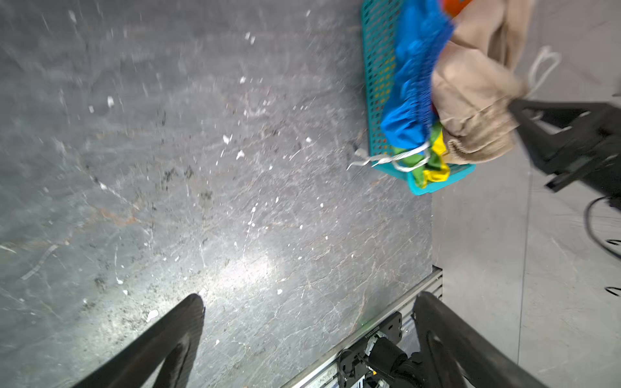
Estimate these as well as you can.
Is point (92,166) further away from the camera than point (362,99)? True or false? False.
Is the blue shorts at (413,84) in front of point (67,54), as seen from the camera? True or false? False.
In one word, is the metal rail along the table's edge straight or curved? Straight
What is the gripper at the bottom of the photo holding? It isn't holding anything.
Is point (227,108) further away from the camera than point (287,228)? True or false? False.
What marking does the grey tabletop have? white marble-like veins and flecks
